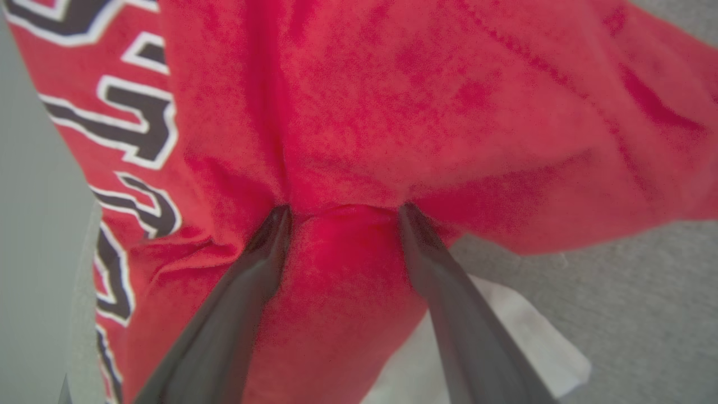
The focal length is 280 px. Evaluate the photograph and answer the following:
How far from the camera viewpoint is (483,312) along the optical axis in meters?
0.06

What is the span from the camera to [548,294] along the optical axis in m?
0.10

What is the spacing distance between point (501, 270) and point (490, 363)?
52 mm

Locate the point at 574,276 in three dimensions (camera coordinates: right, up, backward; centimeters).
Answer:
(7.6, -2.9, -9.3)

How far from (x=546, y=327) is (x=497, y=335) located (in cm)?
5.8

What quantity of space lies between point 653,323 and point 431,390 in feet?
0.27

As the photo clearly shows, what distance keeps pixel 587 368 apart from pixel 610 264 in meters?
0.04

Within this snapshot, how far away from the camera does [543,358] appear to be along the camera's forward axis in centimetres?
9.3

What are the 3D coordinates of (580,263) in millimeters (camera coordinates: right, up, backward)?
(78, -25, -93)

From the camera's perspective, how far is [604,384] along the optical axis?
0.301 ft

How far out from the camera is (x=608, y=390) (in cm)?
9.1

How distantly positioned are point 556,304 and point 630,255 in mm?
30

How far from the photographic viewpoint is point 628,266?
8.9cm

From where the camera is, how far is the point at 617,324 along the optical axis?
0.296 ft

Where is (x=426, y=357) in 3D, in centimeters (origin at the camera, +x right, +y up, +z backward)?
(2.7, -6.3, -10.3)

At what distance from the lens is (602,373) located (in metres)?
0.09

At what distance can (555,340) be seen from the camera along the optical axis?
0.309 feet
